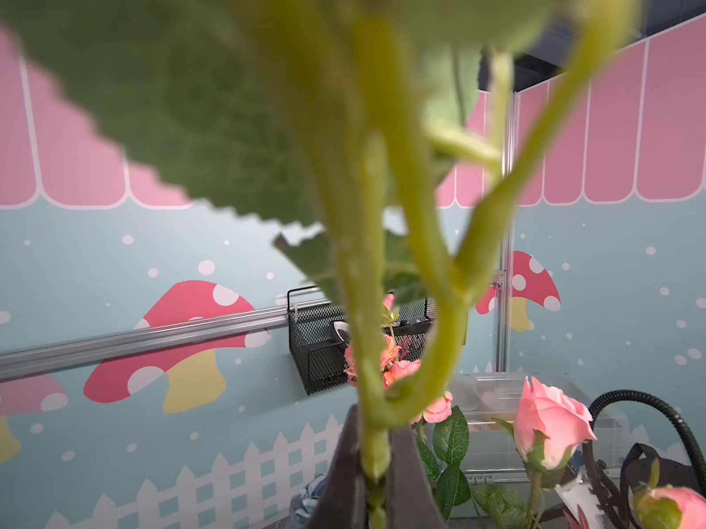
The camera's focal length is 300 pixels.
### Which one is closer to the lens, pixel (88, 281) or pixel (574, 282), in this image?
Pixel (88, 281).

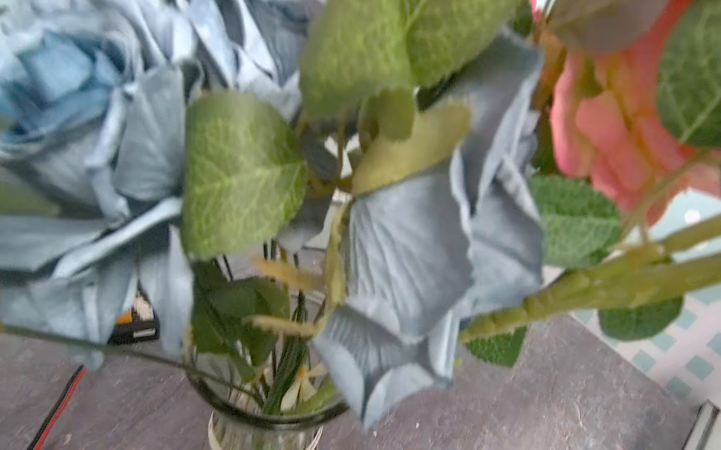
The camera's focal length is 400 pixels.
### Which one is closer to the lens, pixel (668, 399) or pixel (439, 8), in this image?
Pixel (439, 8).

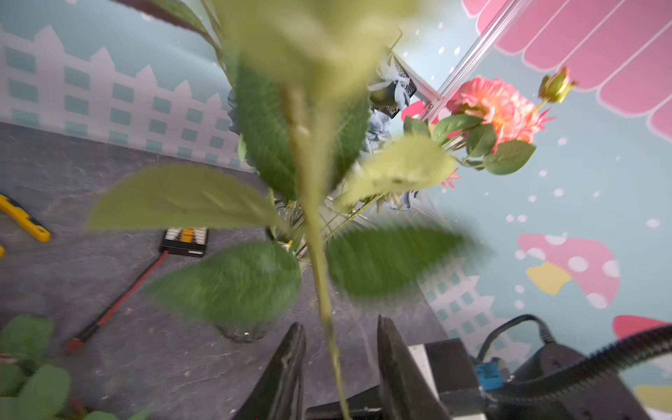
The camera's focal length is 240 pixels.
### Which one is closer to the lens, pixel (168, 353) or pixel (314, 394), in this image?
Pixel (168, 353).

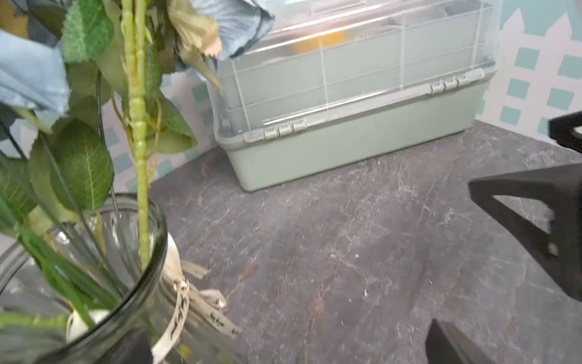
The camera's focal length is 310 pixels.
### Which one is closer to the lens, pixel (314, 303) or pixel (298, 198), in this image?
Pixel (314, 303).

